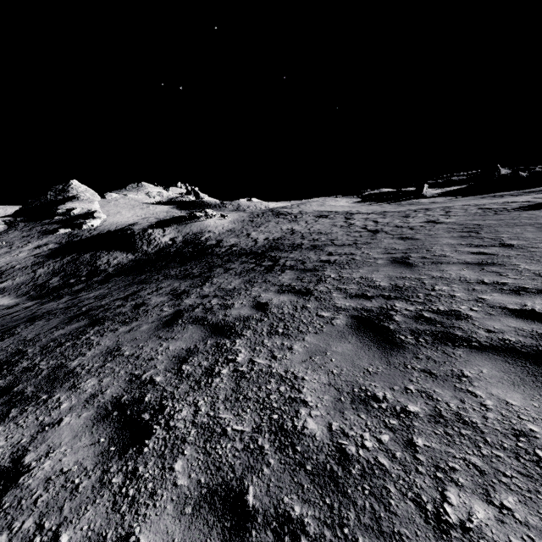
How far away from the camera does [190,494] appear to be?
1.86 metres

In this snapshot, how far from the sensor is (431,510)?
1.54 metres

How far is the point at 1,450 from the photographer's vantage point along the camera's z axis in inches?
103

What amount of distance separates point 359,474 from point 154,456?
1.62 metres

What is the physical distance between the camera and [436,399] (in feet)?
7.69

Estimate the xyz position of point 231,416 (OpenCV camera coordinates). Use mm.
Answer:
(-371, 1368, 2553)

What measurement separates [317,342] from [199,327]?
235 cm

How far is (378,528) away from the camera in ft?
4.89

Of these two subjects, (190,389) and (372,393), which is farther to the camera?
(190,389)

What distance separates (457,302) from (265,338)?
3035 millimetres

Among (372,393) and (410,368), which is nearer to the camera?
(372,393)

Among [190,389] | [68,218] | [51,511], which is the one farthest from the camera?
[68,218]

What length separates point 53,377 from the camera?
13.2ft

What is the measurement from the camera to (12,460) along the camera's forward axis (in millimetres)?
2461

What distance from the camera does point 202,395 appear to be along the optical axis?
2953 mm

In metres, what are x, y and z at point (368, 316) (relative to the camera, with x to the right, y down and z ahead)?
(1.53, 0.71, 4.25)

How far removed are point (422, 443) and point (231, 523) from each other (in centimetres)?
140

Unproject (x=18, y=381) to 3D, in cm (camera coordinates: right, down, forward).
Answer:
(-386, 169, 414)

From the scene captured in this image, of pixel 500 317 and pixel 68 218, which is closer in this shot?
pixel 500 317

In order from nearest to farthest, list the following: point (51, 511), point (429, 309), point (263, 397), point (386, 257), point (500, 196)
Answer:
point (51, 511) → point (263, 397) → point (429, 309) → point (386, 257) → point (500, 196)

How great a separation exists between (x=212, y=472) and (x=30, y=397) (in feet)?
10.3

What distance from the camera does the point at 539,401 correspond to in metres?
2.15

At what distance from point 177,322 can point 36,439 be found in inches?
115
